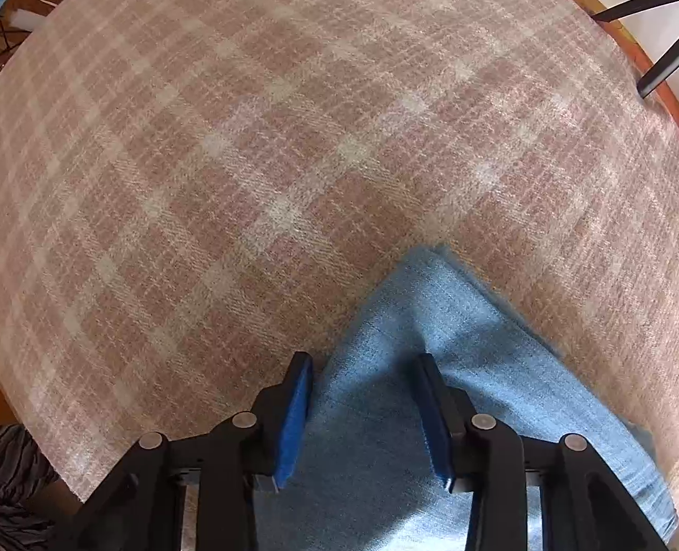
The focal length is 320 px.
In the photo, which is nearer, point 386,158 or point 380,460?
point 380,460

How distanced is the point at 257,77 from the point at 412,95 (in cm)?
7.5

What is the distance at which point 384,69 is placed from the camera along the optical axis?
0.132 meters

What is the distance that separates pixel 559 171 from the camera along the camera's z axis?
0.135 metres

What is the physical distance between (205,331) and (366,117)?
0.115 metres

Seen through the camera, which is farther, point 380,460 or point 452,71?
point 452,71

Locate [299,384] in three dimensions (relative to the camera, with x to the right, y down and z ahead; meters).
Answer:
(-0.013, 0.034, 0.095)

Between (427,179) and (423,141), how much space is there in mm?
19

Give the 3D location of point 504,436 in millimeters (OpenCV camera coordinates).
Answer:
(40, 40, 64)

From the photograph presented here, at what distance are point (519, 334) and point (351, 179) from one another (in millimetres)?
96

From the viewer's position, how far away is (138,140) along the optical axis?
12.6 centimetres

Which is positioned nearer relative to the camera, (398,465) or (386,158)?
(398,465)

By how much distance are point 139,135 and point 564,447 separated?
206 mm

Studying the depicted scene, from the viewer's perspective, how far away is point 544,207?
134 millimetres

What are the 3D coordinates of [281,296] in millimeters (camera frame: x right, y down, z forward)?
(-23, 8, 125)

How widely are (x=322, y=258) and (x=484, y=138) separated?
9.7 centimetres

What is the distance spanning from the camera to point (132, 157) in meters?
0.125

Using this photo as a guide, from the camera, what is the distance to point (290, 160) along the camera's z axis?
0.128 m

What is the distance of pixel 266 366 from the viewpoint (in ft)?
0.404

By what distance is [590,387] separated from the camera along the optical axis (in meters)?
0.134

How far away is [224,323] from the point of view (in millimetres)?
123
